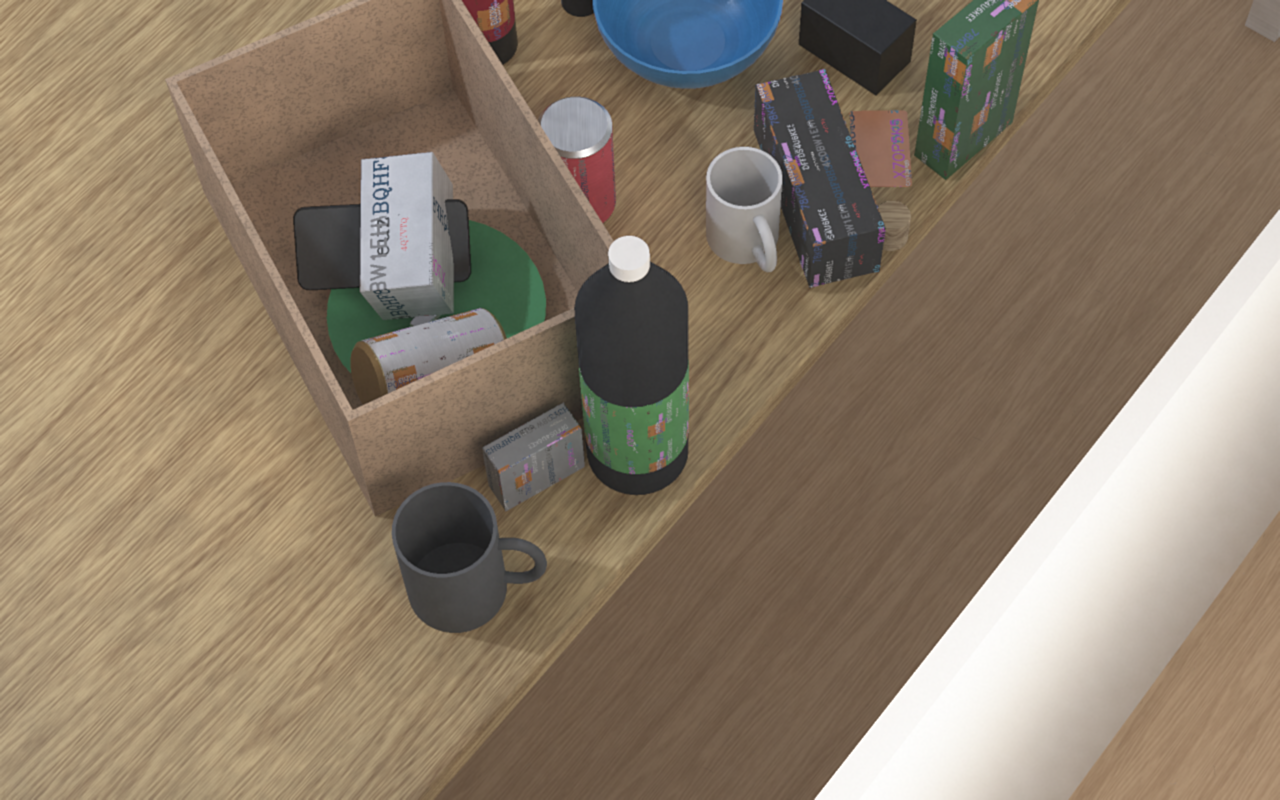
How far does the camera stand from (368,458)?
1.77m

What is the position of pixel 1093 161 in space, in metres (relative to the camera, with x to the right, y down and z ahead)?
(0.652, -0.343, 3.141)

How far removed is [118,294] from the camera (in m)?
1.97

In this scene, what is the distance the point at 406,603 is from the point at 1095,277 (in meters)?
1.52

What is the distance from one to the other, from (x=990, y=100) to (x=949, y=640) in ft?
2.59

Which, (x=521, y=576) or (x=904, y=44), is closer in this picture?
(x=521, y=576)

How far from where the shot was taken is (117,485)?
6.151ft

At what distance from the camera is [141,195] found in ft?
6.63

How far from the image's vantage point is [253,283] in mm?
1956

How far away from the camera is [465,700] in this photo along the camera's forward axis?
5.818 ft

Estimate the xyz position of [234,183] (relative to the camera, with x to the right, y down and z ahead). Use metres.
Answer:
(-0.375, -0.200, 2.021)

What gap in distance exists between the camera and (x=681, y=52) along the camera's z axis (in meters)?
2.08

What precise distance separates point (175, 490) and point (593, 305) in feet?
1.48

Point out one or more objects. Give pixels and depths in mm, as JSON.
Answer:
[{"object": "box", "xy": [973, 81], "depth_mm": 1898}]

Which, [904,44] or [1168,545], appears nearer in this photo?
[1168,545]

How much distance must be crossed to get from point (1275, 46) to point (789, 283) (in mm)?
1565

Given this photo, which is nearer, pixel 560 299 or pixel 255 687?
pixel 255 687

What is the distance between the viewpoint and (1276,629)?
9.138 feet
